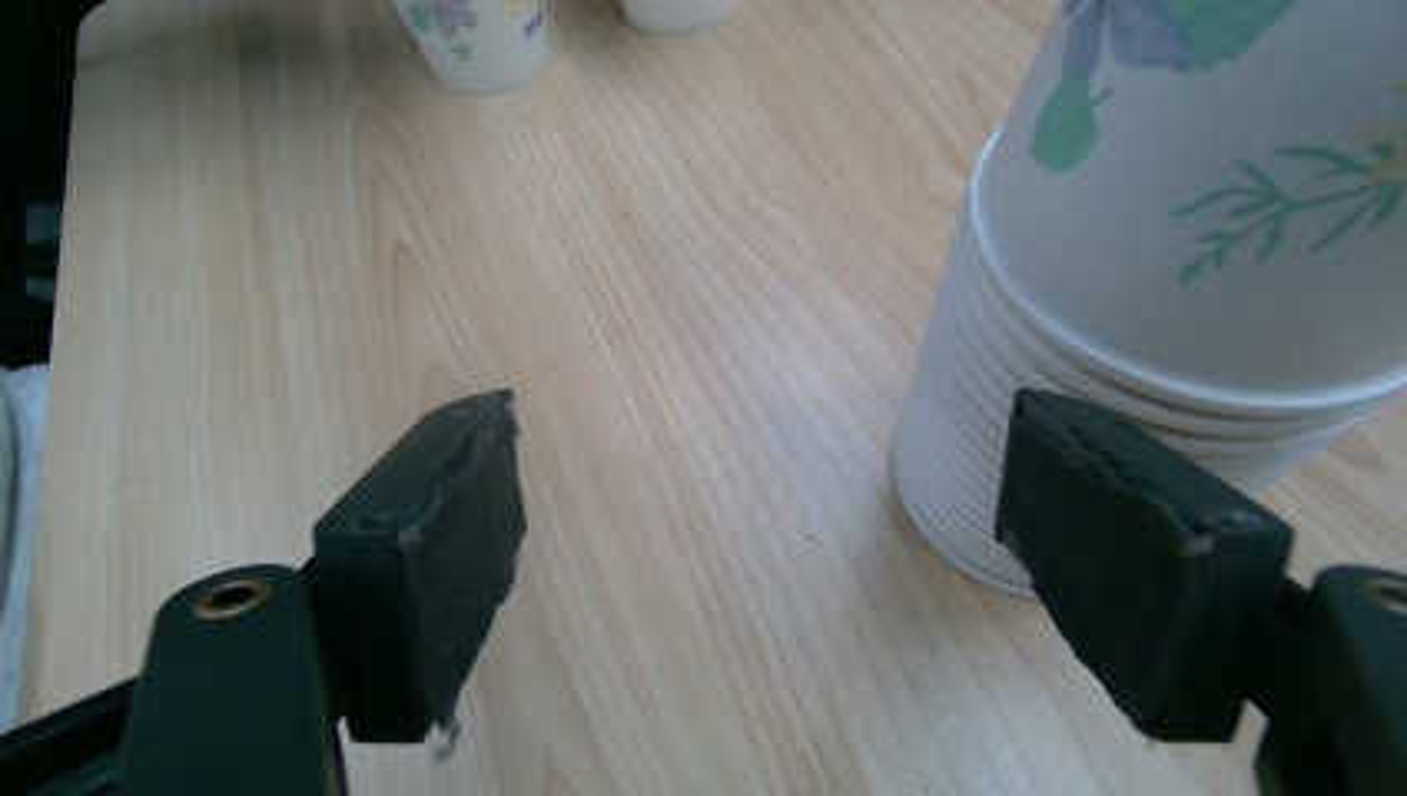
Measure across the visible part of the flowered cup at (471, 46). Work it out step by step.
True size ≈ 4.9 cm
Edge pixels: (423, 46), (545, 46)
Size in pixels = 545 - 423 = 122 px
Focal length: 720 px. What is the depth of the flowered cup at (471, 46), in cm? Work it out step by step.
Depth = focal length · true size / size in pixels = 720 · 4.9 / 122 = 28.9 cm
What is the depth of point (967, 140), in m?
0.261
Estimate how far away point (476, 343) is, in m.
0.233
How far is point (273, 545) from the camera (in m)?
0.203
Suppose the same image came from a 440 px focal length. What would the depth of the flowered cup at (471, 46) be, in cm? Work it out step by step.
Depth = focal length · true size / size in pixels = 440 · 4.9 / 122 = 17.7 cm
